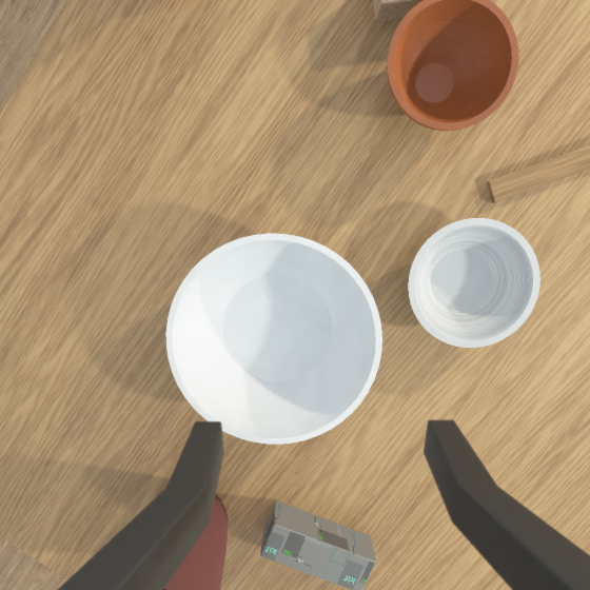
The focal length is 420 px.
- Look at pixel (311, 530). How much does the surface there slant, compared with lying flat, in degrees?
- Approx. 90°.
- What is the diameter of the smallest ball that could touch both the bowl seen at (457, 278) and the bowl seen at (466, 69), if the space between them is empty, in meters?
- Approx. 0.059m.
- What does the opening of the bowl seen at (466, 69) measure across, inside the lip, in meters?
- Approx. 0.073m.
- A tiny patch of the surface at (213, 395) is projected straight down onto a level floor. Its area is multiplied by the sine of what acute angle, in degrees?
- Approx. 27°.
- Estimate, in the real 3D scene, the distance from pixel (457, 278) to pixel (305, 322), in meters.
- Approx. 0.121m.
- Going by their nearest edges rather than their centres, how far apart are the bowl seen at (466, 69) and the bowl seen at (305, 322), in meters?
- Approx. 0.099m.
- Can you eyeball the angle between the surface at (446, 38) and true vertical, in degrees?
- Approx. 40°.
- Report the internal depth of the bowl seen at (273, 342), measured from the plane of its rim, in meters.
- Approx. 0.042m.
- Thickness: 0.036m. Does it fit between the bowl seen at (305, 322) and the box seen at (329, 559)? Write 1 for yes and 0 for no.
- 1
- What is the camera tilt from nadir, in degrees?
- Approx. 8°.
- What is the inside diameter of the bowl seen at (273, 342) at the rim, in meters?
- Approx. 0.139m.
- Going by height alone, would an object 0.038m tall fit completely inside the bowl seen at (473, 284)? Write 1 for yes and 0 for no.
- 0
